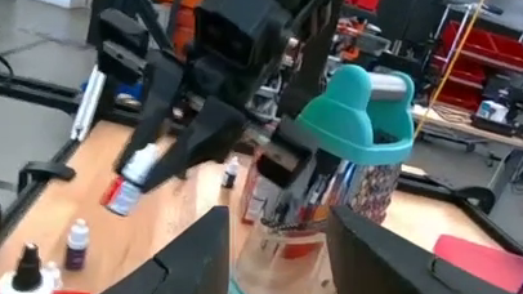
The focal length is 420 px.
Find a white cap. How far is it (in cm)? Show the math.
Position in the image: (144, 159)
Edge pixels: (130, 179), (151, 144)
Span in pixels = √((151 − 130)² + (179 − 144)²) = 41 px
Physical span ≈ 2.7 cm
Distance = focal length × physical span / span in pixels = 420 × 2.7 / 41 = 27.7 cm
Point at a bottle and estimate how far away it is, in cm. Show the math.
Position in the image: (77, 234)
Edge pixels: (74, 269), (80, 219)
Span in pixels = √((80 − 74)² + (269 − 219)²) = 50 px
Physical span ≈ 4.8 cm
Distance = focal length × physical span / span in pixels = 420 × 4.8 / 50 = 40.3 cm
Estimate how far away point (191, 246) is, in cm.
7.9
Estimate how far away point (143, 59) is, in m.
0.318
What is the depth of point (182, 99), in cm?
31.1
